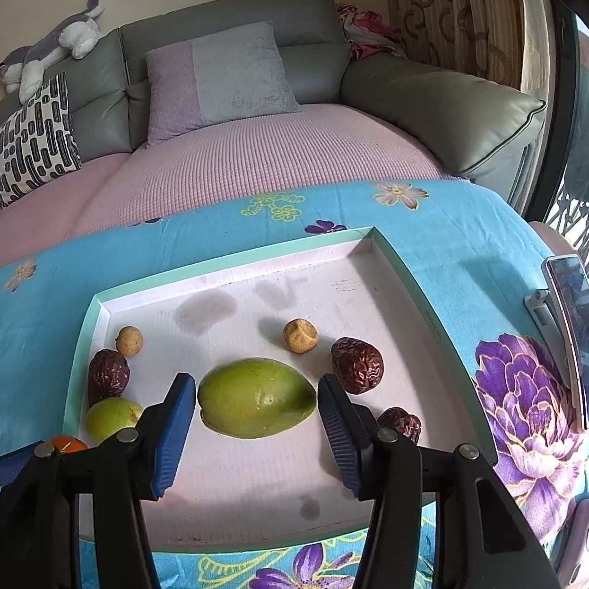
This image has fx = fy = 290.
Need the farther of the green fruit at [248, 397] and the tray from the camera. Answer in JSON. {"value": "tray"}
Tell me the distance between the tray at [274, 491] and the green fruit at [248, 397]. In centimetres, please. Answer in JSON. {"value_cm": 9.9}
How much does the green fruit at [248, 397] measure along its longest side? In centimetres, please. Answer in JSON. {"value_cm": 4.7}
